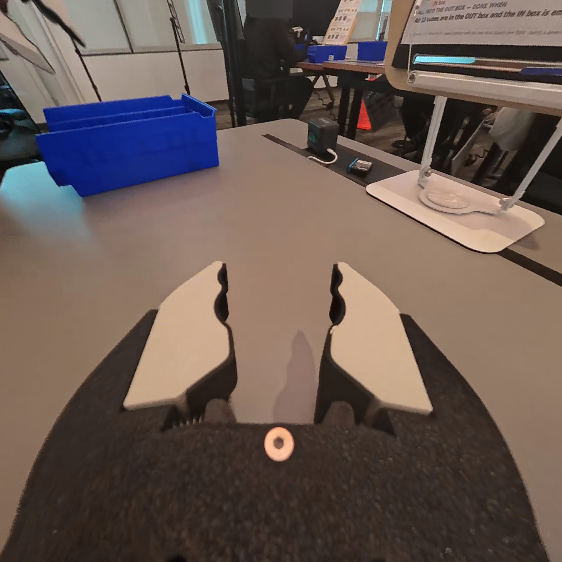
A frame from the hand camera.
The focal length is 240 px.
Q1. From this vantage point, how far off is the spot at pixel (103, 205)?
A1. 15.9 in

Q2. Which is farther from the spot the photo was taken from, the grey table at (273, 212) or the spot at pixel (214, 157)?
A2. The spot at pixel (214, 157)

Q3. Camera distance of the spot at pixel (560, 345)?
A3. 8.5 in

